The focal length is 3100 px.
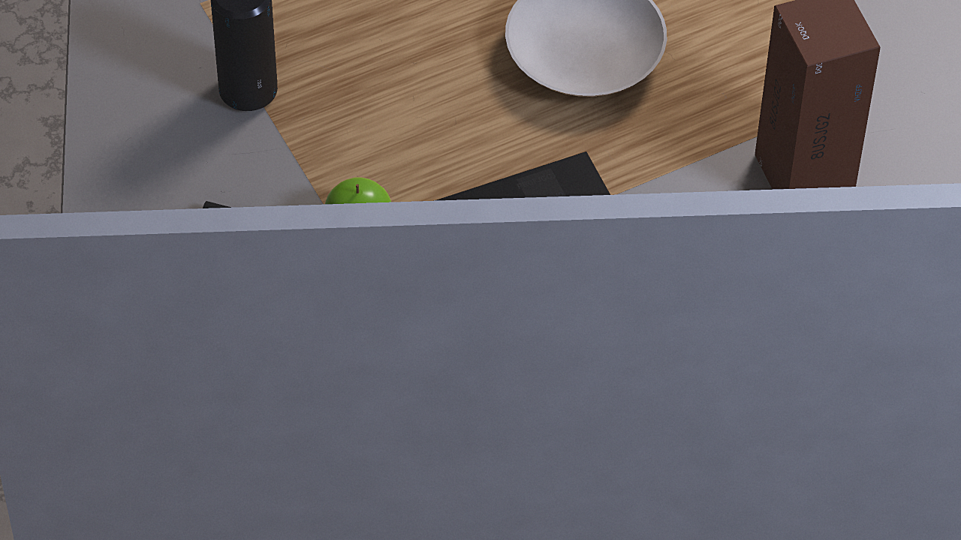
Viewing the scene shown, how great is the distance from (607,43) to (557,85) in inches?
2.86

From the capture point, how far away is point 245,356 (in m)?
2.189

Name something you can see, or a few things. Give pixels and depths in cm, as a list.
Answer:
- can [245, 52]: 272.0 cm

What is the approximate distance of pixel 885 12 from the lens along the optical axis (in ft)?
9.409

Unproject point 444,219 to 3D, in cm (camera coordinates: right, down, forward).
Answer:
(-2.4, -3.4, 207.8)

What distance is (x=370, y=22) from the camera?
9.363ft

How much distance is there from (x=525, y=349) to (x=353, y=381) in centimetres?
12.6

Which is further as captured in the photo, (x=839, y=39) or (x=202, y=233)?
(x=839, y=39)

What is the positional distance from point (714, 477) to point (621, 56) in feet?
1.953

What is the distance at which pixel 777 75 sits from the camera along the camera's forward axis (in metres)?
2.644

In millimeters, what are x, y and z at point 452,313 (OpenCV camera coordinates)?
(-20, 30, 2159)

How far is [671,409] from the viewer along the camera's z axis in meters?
2.272

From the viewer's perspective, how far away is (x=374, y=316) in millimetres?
2158

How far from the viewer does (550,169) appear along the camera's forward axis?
2409mm

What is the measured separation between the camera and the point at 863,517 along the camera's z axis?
240.7 cm

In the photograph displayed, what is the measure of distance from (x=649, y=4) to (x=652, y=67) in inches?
3.01

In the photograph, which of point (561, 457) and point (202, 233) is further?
point (561, 457)

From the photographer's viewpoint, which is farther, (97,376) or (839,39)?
(839,39)
